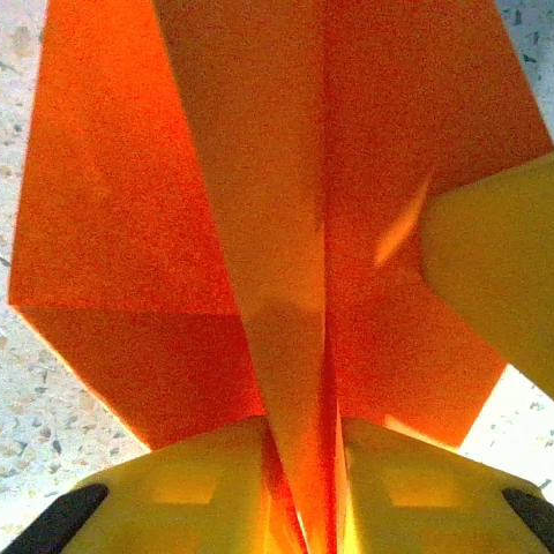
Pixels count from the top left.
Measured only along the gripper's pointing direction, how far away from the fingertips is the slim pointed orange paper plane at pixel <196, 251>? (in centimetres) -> 1.6 centimetres.
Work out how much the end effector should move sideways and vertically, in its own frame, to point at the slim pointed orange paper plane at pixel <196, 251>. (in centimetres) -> The gripper should go 2.2 centimetres left and 3.6 centimetres up.
